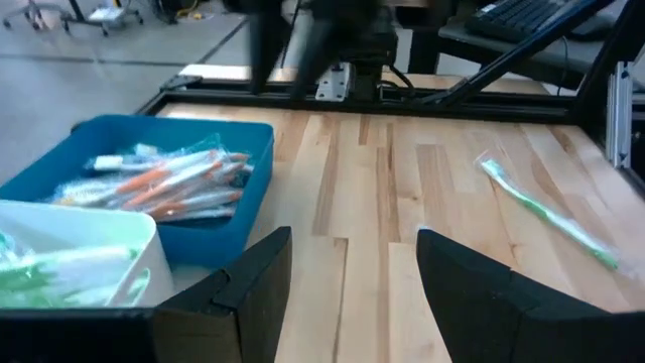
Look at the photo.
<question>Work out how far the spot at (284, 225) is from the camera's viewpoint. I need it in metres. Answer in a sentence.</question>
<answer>The camera's distance to the spot at (284, 225) comes out to 0.379 m.</answer>
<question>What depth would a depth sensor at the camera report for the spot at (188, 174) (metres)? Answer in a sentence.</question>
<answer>Relative to the camera, the spot at (188, 174) sits at a depth of 0.373 m.</answer>
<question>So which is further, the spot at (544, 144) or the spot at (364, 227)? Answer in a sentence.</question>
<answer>Seen from the camera, of the spot at (544, 144) and the spot at (364, 227) the further one is the spot at (544, 144).</answer>
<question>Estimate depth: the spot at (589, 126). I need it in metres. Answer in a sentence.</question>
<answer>In this image, the depth of the spot at (589, 126) is roughly 0.518 m.</answer>
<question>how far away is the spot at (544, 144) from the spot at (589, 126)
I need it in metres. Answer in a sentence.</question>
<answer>As the crow flies, the spot at (589, 126) to the spot at (544, 144) is 0.096 m.</answer>
